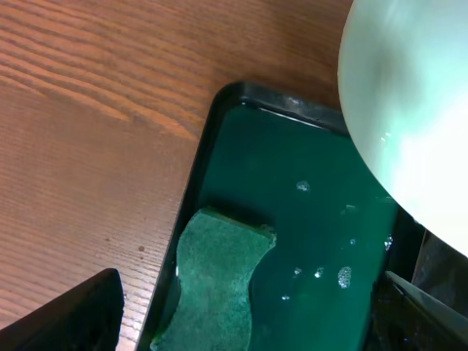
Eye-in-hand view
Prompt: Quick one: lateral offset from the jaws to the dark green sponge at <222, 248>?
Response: left: 0.7 in

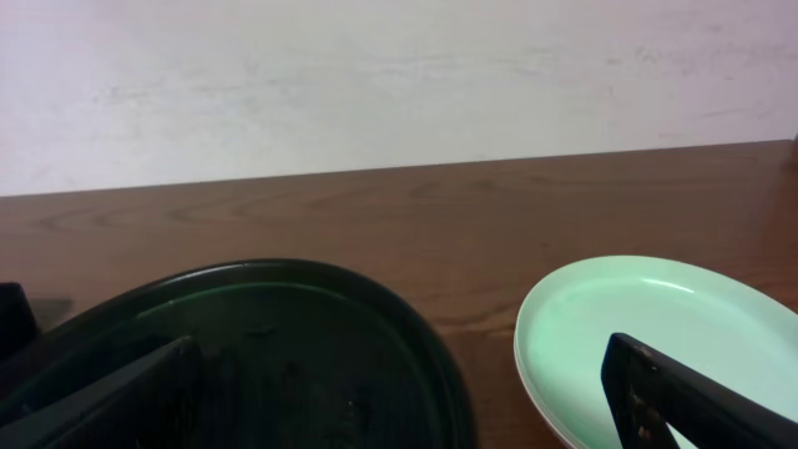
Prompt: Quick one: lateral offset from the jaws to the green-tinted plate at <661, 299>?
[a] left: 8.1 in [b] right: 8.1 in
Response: [b]

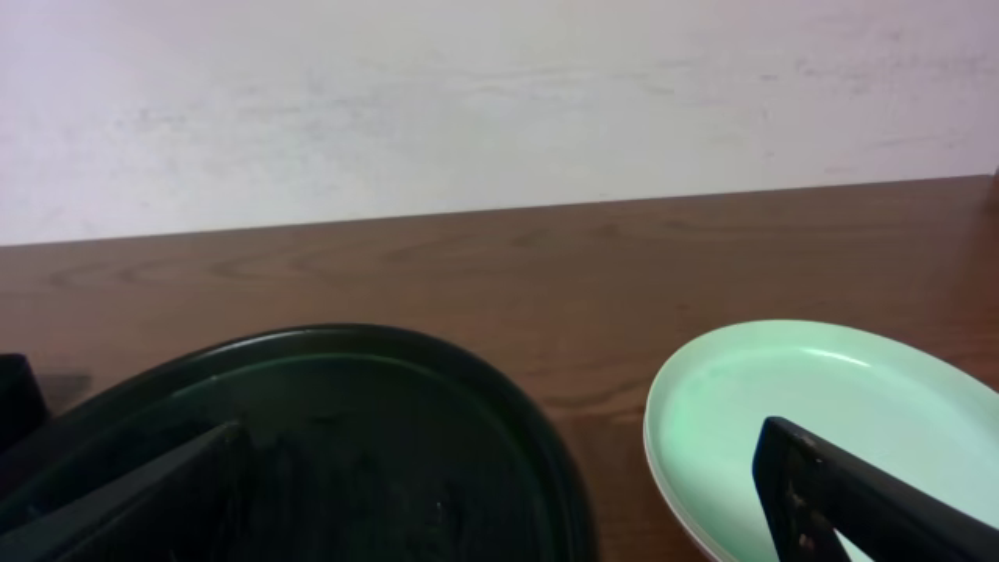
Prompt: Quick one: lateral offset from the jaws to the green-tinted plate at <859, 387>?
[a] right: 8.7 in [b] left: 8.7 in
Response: [a]

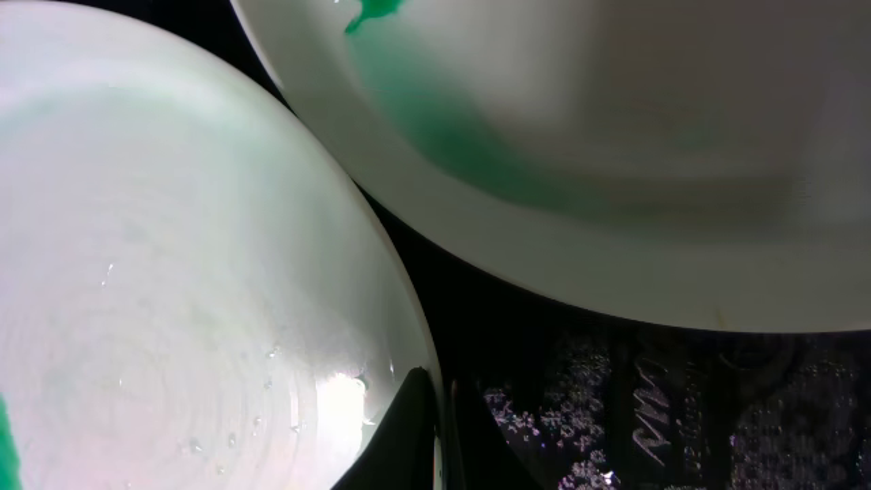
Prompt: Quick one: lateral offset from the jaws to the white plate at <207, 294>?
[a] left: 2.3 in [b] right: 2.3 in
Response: [a]

